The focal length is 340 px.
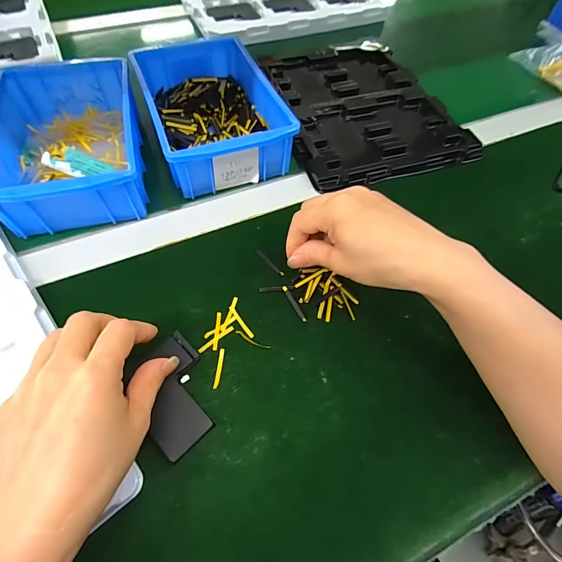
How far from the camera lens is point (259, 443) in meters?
0.24

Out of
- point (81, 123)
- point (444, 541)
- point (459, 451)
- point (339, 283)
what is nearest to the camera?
point (444, 541)

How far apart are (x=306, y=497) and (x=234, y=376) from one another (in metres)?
0.10

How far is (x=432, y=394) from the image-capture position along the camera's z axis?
0.882 feet

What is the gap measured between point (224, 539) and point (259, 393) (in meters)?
0.09

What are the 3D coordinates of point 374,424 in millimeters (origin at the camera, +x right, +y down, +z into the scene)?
(69, 106, 253)

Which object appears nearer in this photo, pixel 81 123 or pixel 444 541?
pixel 444 541

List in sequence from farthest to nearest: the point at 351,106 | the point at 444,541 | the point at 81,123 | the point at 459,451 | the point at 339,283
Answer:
the point at 351,106 → the point at 81,123 → the point at 339,283 → the point at 459,451 → the point at 444,541

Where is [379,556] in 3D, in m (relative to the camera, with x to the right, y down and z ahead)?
(0.061, 0.172, 0.214)

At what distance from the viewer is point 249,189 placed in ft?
1.24

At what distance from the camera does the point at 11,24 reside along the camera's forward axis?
1.611 feet

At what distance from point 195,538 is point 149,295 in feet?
0.59

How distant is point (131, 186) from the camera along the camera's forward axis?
0.31m

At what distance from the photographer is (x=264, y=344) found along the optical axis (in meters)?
0.28

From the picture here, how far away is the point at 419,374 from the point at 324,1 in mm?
651

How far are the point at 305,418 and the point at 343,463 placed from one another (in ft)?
0.13

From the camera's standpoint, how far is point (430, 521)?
0.737 feet

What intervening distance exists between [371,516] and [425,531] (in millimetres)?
35

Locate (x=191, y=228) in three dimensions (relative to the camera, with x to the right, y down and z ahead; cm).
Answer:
(-9.1, -5.4, 34.7)

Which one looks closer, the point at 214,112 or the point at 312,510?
the point at 312,510

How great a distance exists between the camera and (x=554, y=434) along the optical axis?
21.8 cm

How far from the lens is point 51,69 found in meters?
0.38

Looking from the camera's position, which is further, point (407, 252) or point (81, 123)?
point (81, 123)
